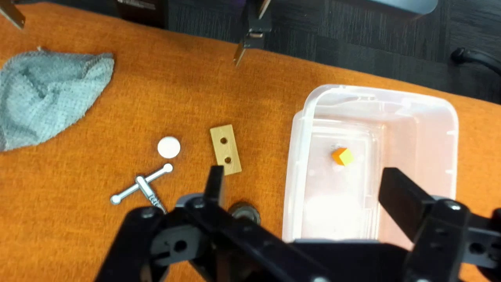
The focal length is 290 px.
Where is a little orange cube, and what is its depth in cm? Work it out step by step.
Location: (341, 156)
Opposite edges: (337, 149), (348, 165)
Apparent span = √((348 − 337)² + (165 − 149)²) = 19 px
Real span ≈ 3.5 cm
Distance from the camera = focal length × real span ÷ apparent span = 290 × 3.5 ÷ 19 = 53.4 cm
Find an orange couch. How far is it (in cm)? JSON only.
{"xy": [70, 203], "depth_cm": 46.1}
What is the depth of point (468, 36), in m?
1.225
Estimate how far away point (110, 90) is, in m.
0.472
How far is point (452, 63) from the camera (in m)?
1.203
